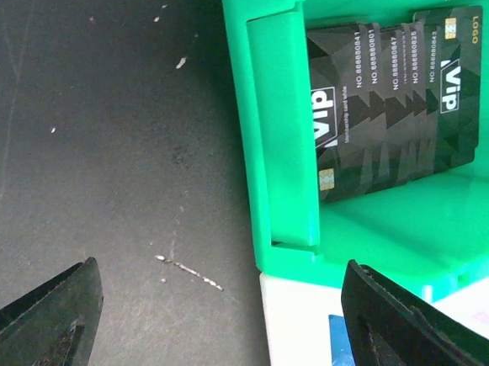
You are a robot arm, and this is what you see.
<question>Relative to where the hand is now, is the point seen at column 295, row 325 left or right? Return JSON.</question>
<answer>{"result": "right"}</answer>
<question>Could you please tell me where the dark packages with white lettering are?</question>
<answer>Inside the green container.</answer>
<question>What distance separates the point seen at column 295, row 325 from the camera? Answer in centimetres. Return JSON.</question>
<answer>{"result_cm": 14.6}</answer>
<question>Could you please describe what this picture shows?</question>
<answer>A green open container holding dark packages with white lettering sits on a dark, speckled surface, with two black gripper fingers visible at the bottom edge.</answer>
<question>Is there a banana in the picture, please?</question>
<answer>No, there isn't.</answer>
